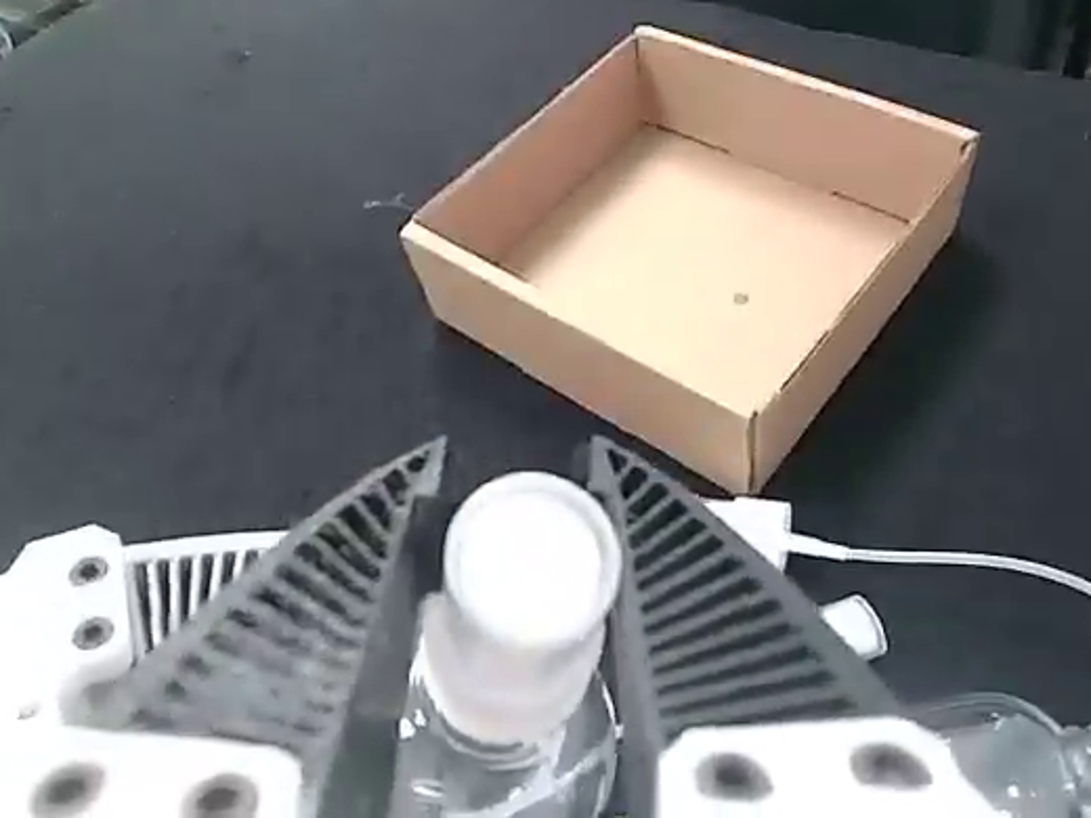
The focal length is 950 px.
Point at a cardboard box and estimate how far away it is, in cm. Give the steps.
Position in the image: (695, 240)
Endpoints: (532, 119), (878, 330)
Size in pixels = √((878 - 532)² + (330 - 119)²) = 405 px
Physical size ≈ 15.0 cm
Distance from the camera = focal length × physical size / size in pixels = 950 × 15.0 / 405 = 35.2 cm
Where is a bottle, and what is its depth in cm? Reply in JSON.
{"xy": [502, 628], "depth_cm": 10.9}
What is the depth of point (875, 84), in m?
0.413
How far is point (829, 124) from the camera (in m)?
0.352
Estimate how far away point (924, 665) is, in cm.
26.9
